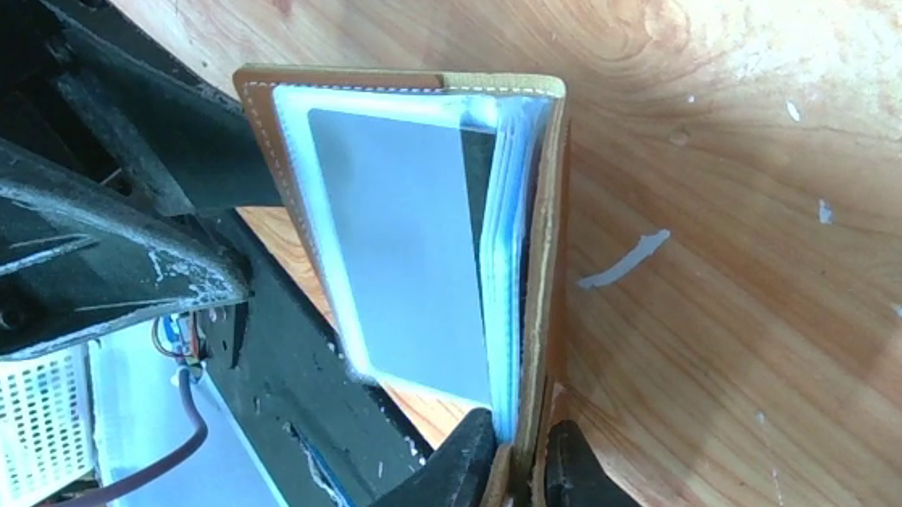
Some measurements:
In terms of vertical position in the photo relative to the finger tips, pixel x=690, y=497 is further down.
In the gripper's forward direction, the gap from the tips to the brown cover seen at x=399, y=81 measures 4.7 centimetres.
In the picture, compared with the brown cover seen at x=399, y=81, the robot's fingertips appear lower.
